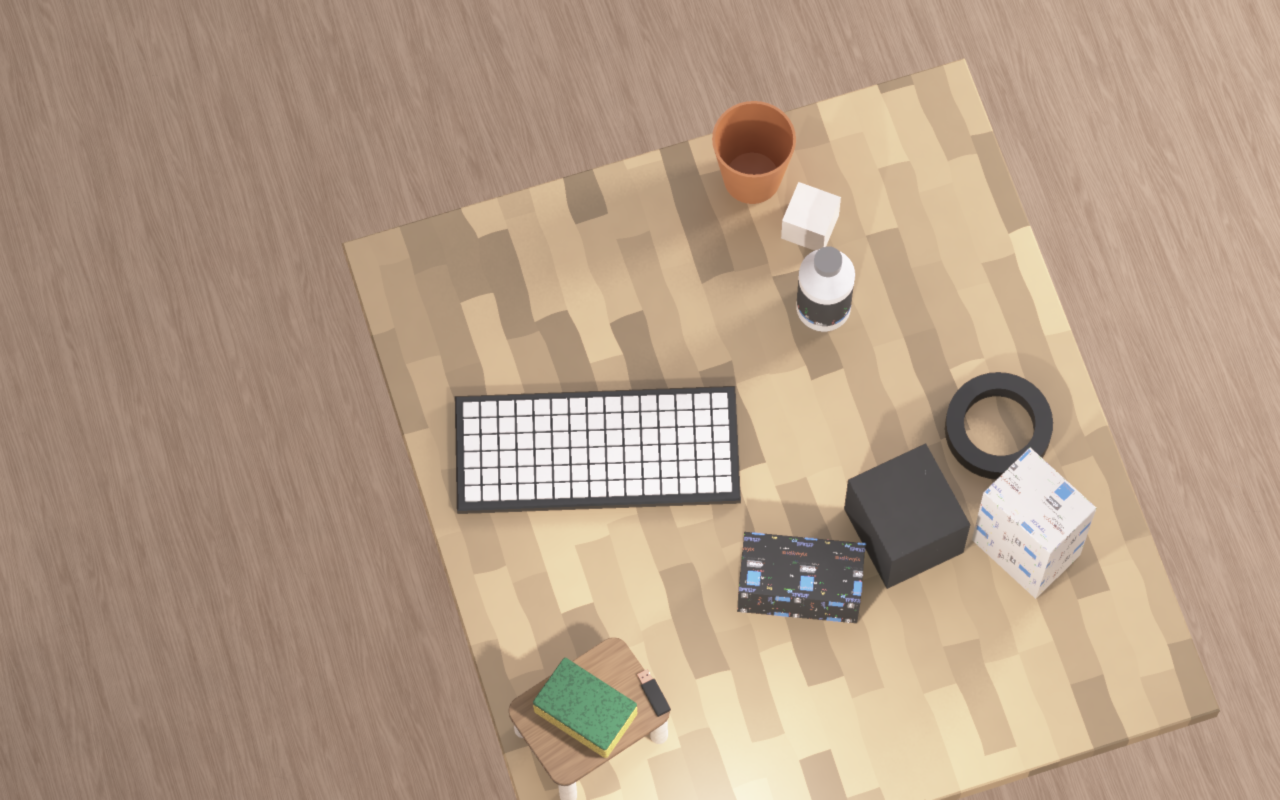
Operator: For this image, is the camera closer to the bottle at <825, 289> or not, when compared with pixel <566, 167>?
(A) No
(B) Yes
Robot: (B)
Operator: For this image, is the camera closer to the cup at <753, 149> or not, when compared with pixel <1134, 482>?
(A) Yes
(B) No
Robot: (A)
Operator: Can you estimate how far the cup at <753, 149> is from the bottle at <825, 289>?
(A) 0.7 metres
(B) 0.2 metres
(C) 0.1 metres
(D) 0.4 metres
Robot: (B)
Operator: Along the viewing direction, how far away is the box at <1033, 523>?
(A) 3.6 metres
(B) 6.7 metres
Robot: (A)
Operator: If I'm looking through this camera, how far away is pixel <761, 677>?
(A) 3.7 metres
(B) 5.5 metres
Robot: (A)
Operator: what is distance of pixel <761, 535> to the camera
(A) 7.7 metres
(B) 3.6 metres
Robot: (B)
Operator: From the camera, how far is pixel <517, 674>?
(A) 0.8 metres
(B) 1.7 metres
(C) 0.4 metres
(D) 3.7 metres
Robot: (D)
